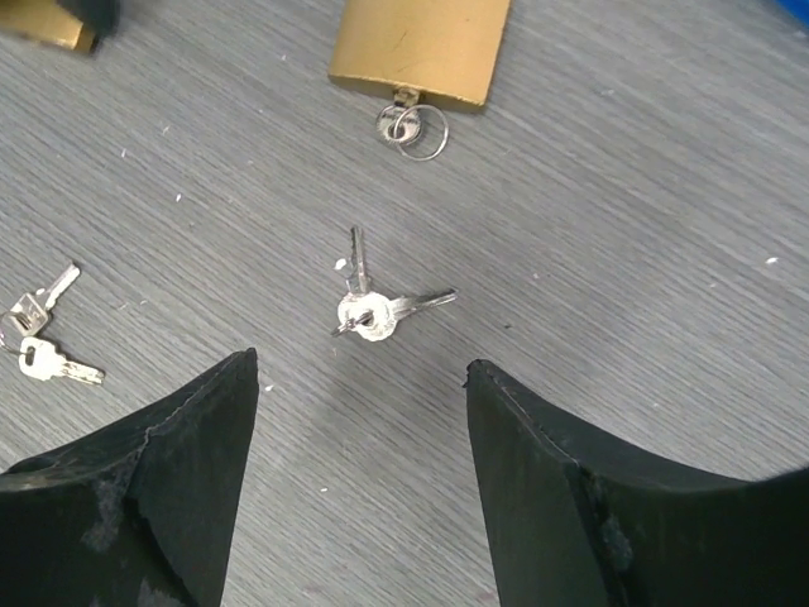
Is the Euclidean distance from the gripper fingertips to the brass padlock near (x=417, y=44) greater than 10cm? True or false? True.
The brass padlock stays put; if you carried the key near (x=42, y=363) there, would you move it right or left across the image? right
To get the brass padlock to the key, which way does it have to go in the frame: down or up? down
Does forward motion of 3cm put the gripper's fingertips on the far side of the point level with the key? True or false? False.
